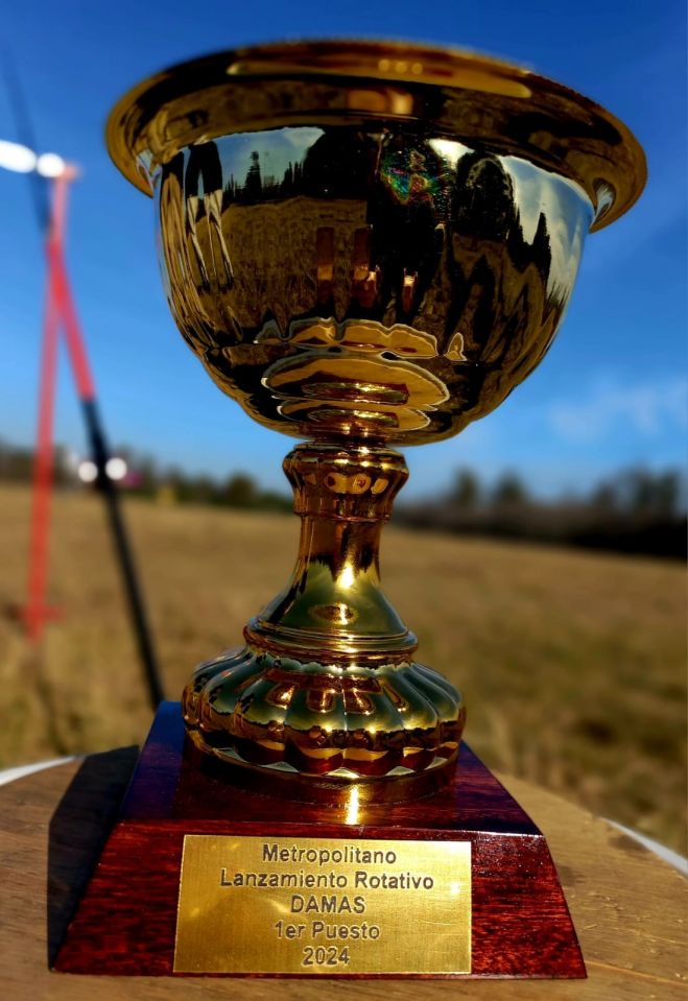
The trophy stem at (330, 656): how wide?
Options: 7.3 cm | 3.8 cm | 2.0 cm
7.3 cm
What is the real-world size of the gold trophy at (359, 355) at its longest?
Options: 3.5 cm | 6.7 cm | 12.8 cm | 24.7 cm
24.7 cm
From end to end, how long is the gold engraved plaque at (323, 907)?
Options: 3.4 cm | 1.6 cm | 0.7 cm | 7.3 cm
7.3 cm
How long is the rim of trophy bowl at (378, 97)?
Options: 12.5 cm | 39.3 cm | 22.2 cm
12.5 cm
